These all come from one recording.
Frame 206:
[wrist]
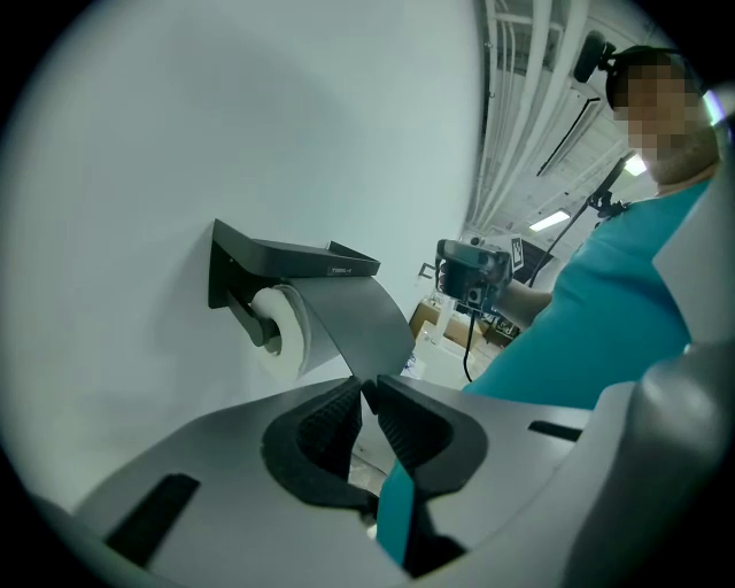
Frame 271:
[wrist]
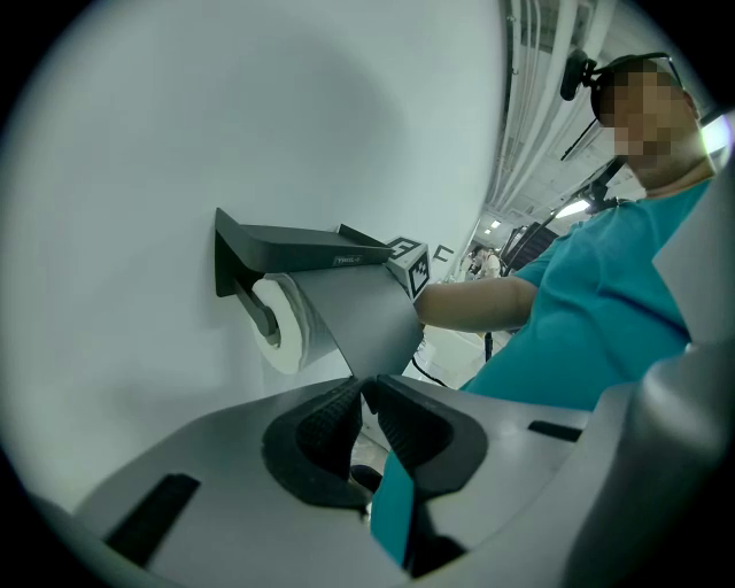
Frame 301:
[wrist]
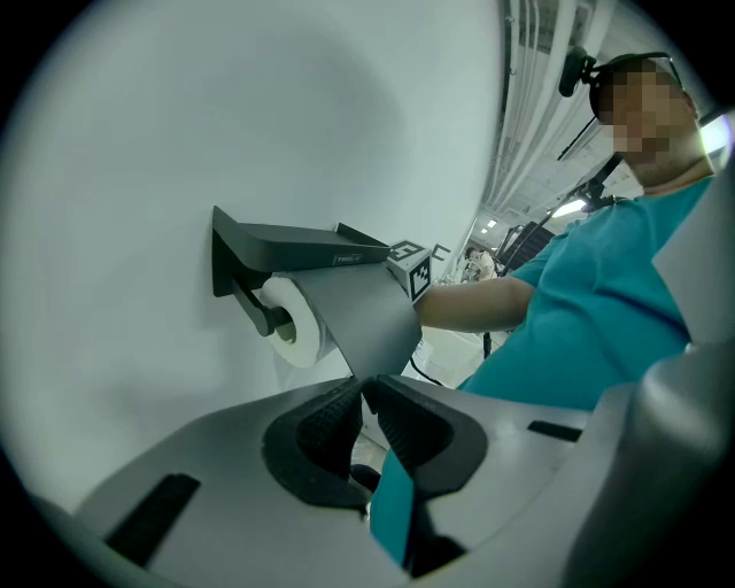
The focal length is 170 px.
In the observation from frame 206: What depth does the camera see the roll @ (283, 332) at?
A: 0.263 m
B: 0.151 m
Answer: B
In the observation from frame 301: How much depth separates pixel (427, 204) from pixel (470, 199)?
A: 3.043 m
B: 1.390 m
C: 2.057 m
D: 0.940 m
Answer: D
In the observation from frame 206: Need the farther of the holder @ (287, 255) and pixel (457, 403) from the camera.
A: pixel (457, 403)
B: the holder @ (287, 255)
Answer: B
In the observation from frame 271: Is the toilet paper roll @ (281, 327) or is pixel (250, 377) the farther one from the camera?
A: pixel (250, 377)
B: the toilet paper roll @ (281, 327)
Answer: A
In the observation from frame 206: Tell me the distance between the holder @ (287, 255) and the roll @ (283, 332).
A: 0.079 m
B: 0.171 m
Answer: A
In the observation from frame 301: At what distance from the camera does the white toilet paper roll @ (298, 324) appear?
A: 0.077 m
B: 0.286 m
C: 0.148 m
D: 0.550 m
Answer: C
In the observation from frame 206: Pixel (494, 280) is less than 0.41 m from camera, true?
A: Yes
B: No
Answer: A
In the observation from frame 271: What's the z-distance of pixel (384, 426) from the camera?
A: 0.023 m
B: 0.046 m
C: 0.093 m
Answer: C
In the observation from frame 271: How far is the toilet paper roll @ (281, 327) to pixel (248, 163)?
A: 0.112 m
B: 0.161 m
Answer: B
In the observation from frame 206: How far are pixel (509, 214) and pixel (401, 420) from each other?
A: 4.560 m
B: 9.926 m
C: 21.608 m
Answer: A
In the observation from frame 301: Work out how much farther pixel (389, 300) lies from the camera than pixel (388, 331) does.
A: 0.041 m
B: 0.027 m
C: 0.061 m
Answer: B
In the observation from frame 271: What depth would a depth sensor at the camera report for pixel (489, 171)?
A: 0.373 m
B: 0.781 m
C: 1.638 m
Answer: C
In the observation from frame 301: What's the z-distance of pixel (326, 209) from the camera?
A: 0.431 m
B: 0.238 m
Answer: B
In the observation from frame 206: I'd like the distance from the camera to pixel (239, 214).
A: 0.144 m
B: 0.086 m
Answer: A
